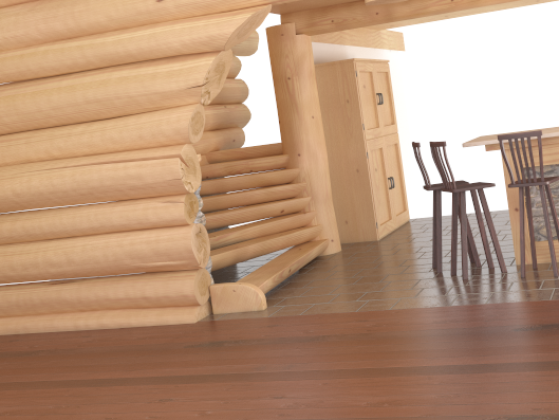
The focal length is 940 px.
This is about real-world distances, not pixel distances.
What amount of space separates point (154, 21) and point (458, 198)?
3353 mm

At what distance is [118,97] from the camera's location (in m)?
8.76

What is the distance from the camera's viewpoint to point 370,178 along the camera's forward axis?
40.3ft

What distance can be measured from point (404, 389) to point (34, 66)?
16.9 feet

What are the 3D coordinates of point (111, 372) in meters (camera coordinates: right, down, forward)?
(-1.27, 1.22, 7.24)

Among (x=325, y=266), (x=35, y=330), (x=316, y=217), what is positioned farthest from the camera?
(x=316, y=217)

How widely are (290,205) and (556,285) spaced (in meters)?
4.12

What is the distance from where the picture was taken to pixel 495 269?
9.19 meters

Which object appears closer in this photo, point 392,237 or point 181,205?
point 181,205

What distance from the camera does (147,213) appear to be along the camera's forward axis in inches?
344

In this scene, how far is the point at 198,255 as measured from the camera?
8.65 m

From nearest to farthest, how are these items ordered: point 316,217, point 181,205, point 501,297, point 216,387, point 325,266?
1. point 216,387
2. point 501,297
3. point 181,205
4. point 325,266
5. point 316,217

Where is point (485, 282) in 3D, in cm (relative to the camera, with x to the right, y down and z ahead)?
(188, 66, 859)

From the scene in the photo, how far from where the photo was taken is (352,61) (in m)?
12.1

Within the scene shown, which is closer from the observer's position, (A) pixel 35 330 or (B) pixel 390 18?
(A) pixel 35 330

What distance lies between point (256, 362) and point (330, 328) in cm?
95

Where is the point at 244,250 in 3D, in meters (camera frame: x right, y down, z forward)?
(-0.37, 0.42, 9.99)

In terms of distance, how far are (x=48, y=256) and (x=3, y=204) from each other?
685mm

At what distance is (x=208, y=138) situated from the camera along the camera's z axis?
1195cm

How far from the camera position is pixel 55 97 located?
29.4 ft

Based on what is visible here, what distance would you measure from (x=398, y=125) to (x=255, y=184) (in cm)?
554

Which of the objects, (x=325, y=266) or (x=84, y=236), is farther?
(x=325, y=266)

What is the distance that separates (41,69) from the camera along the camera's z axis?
29.6ft
